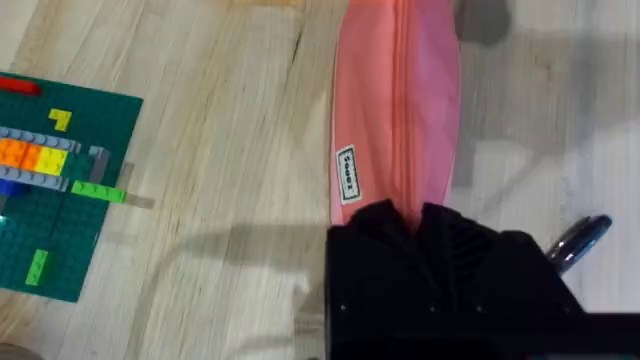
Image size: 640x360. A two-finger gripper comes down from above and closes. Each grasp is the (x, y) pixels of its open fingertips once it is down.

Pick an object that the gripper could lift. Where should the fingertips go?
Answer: [[25, 262], [65, 272]]

